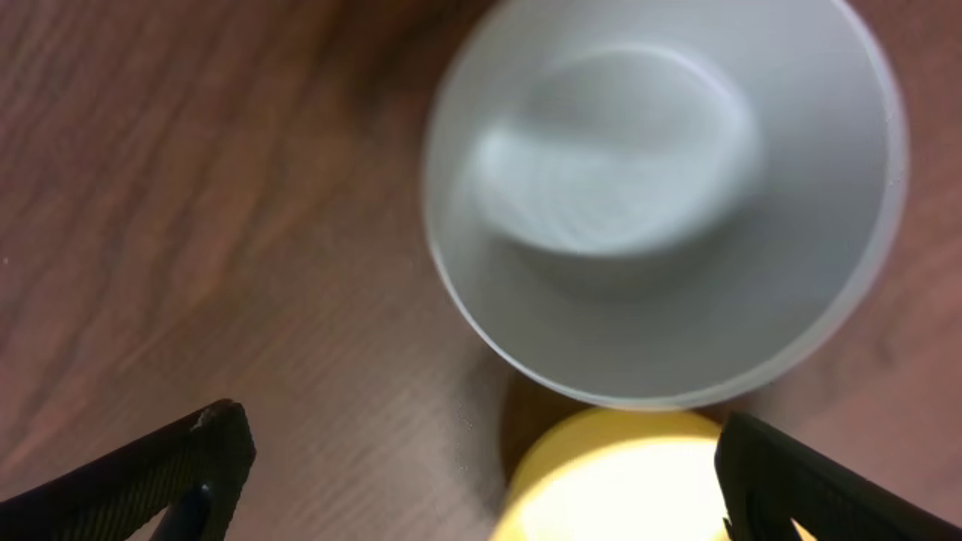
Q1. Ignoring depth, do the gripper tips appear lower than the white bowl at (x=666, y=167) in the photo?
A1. yes

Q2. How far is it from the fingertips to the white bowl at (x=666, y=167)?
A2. 11.8 cm

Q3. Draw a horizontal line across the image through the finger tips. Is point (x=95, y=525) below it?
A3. yes

